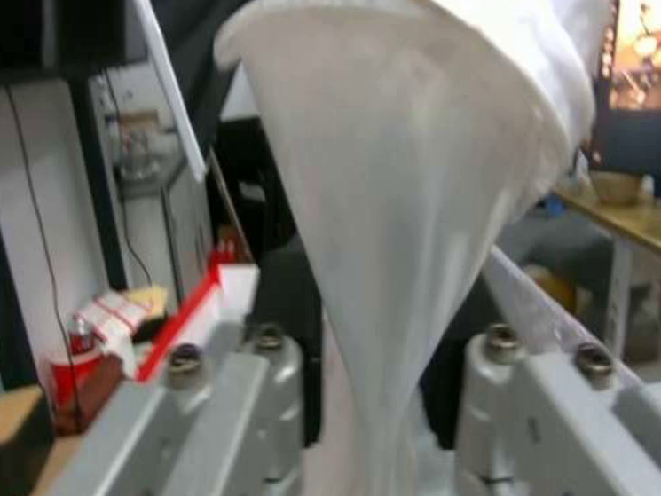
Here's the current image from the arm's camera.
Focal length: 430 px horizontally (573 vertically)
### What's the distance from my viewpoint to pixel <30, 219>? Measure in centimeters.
I'd say 89.4 centimeters.

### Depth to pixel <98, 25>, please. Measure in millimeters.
It's 979 millimeters away.

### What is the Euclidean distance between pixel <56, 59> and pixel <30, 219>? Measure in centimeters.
approx 26.4 centimeters

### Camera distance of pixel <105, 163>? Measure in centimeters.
About 121.3 centimeters from the camera.

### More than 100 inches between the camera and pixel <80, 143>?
no

